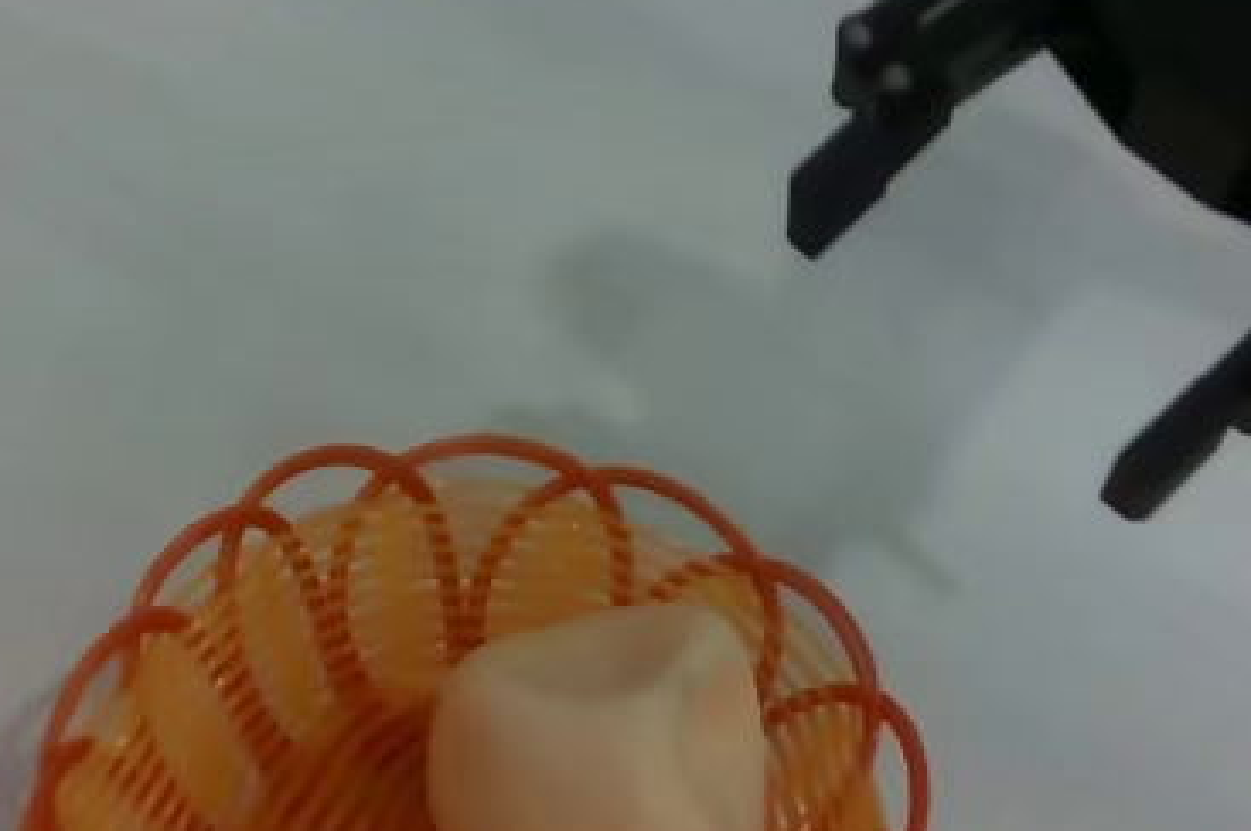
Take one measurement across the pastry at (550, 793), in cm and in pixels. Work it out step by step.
Actual span: about 5.5 cm
Endpoints: (429, 813), (769, 757)
Span in pixels = sqrt((769 - 429)^2 + (813 - 757)^2) = 345 px
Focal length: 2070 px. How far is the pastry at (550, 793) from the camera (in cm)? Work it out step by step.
Depth = focal length * actual span / span in pixels = 2070 * 5.5 / 345 = 33.0 cm
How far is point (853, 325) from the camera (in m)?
0.527
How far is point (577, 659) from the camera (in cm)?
32.0
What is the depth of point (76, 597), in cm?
37.7
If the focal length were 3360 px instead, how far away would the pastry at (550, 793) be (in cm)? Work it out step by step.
Depth = focal length * actual span / span in pixels = 3360 * 5.5 / 345 = 53.6 cm
